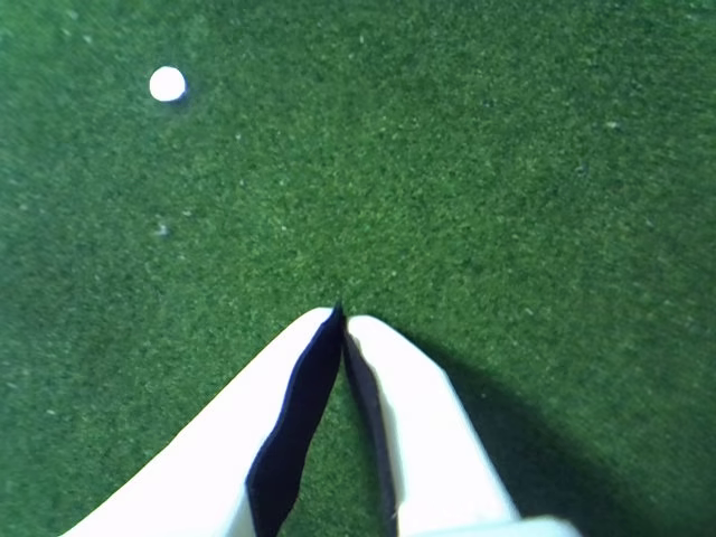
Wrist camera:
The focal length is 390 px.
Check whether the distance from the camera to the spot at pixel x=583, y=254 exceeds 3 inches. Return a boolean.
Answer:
true
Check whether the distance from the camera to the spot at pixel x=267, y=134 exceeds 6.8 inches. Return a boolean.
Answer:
false
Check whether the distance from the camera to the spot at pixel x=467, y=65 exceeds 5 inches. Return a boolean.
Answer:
false
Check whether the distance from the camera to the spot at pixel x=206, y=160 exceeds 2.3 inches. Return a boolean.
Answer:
true
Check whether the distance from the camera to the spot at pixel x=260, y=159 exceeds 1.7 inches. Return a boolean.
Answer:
true
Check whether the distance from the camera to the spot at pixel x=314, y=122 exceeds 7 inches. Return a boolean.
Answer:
false
